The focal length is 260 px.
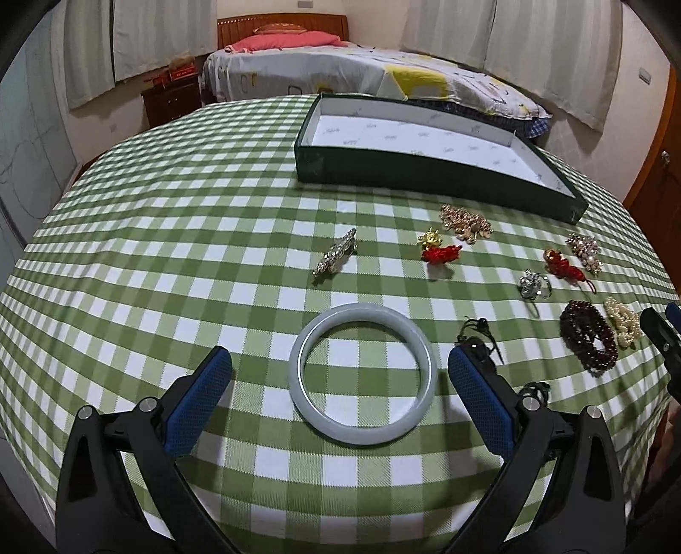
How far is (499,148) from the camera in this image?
0.327 meters

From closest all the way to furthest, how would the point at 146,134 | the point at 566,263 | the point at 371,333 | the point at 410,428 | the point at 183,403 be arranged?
the point at 183,403 → the point at 410,428 → the point at 371,333 → the point at 566,263 → the point at 146,134

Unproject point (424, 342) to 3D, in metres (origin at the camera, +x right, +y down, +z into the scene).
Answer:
(0.041, 0.033, 0.122)

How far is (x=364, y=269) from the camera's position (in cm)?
15.8

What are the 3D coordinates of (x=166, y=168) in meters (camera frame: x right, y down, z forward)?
(-0.201, -0.122, 0.235)

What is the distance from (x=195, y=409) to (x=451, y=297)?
14.3 cm

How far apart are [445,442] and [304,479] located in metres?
0.065

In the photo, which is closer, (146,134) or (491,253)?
(491,253)

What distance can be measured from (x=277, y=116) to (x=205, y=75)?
2.081m

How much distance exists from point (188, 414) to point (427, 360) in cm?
10.5

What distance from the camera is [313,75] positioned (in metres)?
0.621

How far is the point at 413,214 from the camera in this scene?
19.4 centimetres

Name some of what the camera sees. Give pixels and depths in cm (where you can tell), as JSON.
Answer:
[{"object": "green box", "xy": [408, 170], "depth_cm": 19.7}, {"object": "silver brooch", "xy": [334, 258], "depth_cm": 15.3}, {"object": "pale jade bangle", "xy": [362, 375]}]

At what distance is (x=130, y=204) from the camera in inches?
7.71

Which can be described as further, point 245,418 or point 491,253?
point 491,253

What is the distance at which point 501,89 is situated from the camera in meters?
0.905

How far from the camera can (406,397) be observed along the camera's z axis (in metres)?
0.110

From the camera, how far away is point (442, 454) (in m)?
0.092
